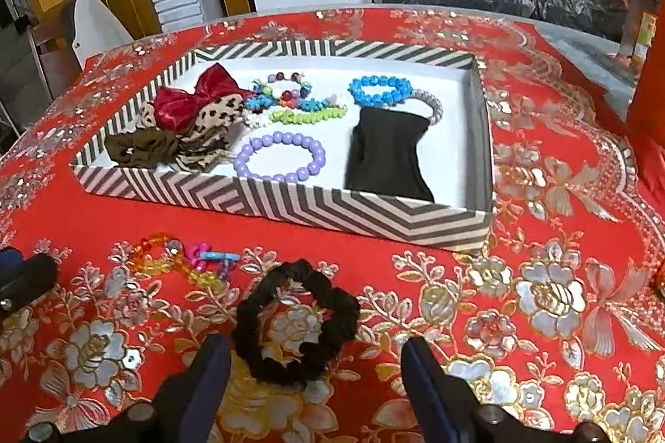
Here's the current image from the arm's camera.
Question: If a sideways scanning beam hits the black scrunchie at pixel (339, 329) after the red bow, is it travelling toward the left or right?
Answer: right

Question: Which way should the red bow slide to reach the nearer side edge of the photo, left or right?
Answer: left

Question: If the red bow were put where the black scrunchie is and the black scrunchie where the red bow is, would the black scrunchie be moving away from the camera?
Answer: yes

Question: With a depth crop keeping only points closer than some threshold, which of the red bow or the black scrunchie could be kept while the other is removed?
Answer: the black scrunchie

